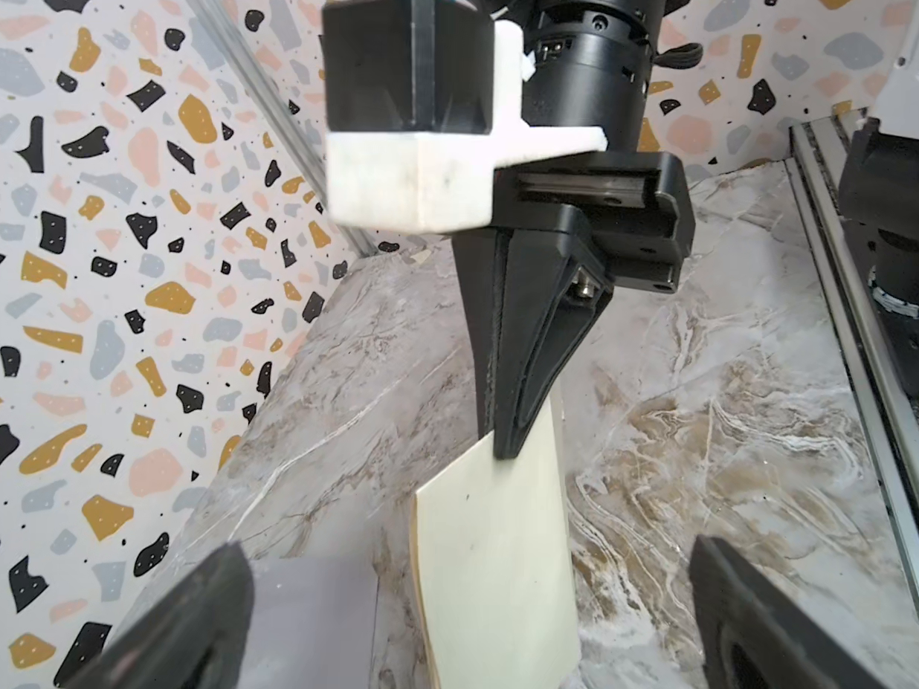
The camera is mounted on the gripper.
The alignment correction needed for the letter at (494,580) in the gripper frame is 1 centimeter right and 8 centimeters down.
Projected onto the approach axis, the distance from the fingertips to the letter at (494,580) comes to 6 centimeters.
